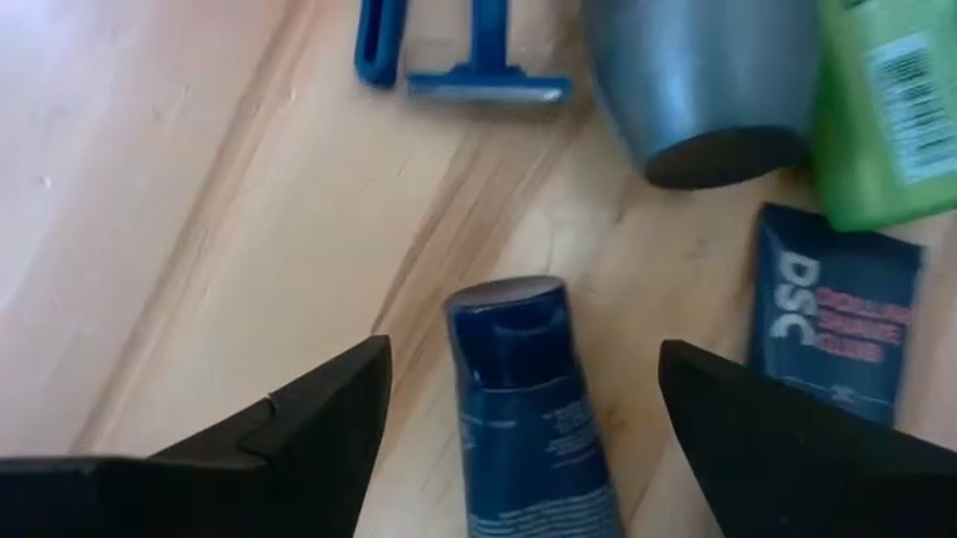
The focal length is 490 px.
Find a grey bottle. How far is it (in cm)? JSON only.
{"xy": [696, 82], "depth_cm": 9.3}
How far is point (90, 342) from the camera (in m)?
0.124
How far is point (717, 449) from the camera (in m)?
0.085
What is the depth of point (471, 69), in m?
0.115
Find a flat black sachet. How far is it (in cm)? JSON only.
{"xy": [830, 323], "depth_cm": 12.3}
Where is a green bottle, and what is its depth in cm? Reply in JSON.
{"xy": [882, 103], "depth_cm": 10.8}
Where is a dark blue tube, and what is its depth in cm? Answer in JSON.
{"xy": [527, 411], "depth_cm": 10.4}
